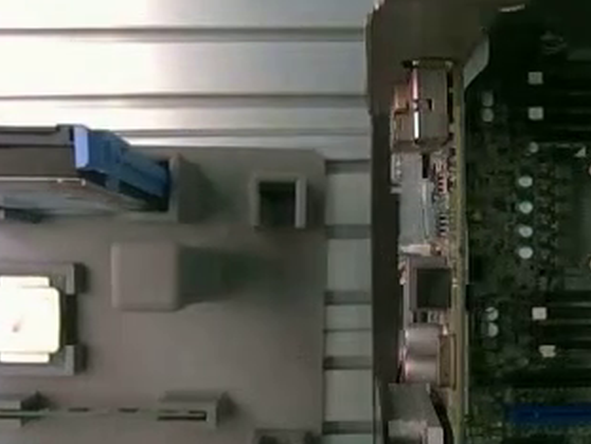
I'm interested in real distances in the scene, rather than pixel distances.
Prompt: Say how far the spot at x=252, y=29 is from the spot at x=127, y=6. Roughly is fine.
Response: 8 centimetres

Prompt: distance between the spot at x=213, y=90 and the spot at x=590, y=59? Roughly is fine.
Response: 22 centimetres

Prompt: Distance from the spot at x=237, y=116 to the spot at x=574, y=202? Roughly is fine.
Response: 21 centimetres

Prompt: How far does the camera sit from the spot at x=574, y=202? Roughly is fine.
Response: 43 centimetres

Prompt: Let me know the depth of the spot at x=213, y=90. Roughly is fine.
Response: 47 centimetres

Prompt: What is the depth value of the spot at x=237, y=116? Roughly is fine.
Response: 46 centimetres

